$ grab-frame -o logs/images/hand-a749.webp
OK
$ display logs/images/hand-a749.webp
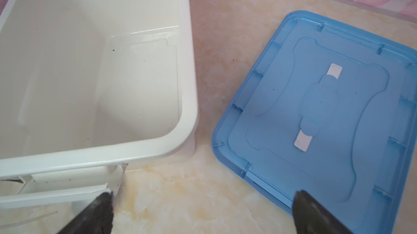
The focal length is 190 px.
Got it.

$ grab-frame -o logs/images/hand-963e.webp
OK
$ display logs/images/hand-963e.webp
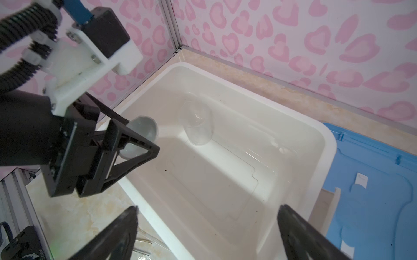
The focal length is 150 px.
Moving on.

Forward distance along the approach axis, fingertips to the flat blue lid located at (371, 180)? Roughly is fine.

roughly 164 mm

